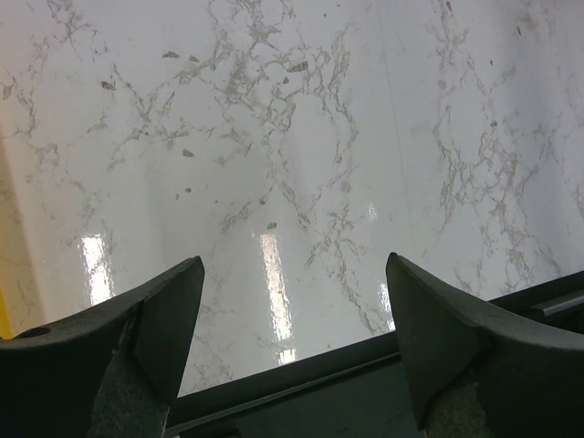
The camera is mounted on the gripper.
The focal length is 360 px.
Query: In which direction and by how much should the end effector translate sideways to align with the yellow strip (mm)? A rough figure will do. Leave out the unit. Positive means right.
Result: -220
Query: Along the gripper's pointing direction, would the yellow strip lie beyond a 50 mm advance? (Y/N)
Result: N
